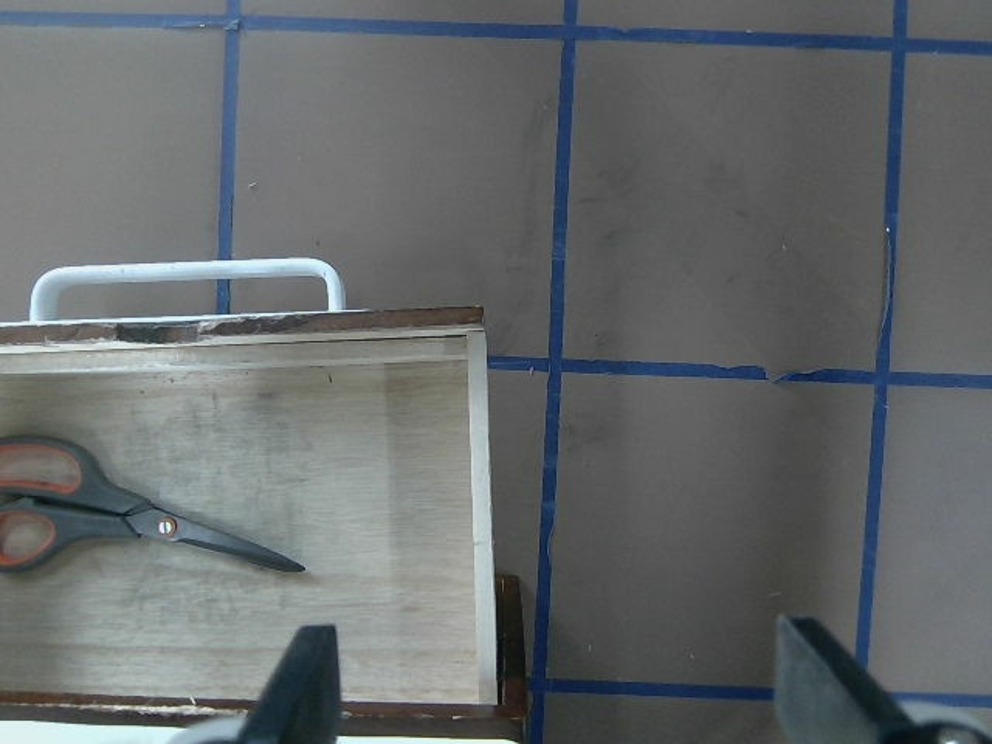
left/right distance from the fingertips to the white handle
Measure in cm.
25 centimeters to the left
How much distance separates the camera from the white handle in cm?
38 centimeters
